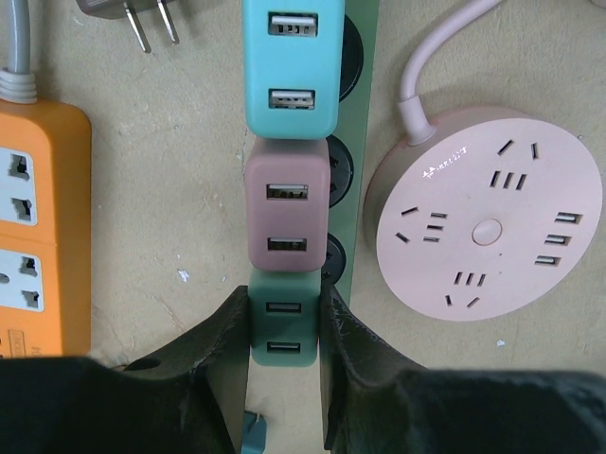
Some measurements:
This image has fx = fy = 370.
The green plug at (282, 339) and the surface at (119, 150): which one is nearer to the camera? The green plug at (282, 339) is nearer.
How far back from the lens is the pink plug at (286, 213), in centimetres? It's roughly 11.3 centimetres from the lens.
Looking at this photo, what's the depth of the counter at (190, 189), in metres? Depth: 0.189 metres.
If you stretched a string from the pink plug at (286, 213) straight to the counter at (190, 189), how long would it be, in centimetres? Straight line: 9.5 centimetres.
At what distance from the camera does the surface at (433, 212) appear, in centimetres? Looks like 16.9 centimetres.
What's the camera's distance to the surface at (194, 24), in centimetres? Depth: 15.5 centimetres.
